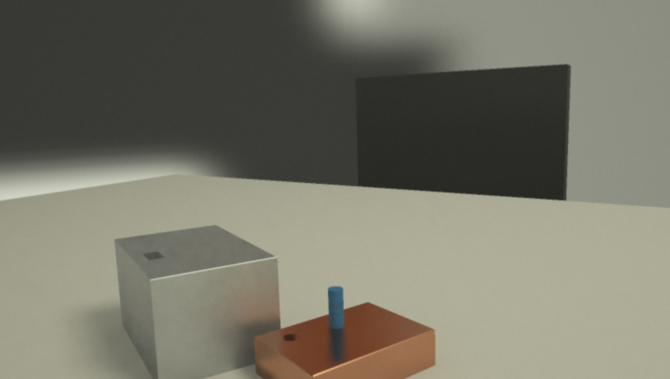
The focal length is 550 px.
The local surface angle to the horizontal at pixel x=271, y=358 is 90°.
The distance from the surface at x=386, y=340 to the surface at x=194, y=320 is 106 mm.
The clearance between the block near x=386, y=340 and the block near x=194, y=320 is 8 mm.
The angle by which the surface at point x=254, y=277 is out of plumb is 0°.
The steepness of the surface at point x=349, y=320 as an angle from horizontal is 0°.
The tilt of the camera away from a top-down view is 81°.
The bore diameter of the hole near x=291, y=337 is 10 mm.
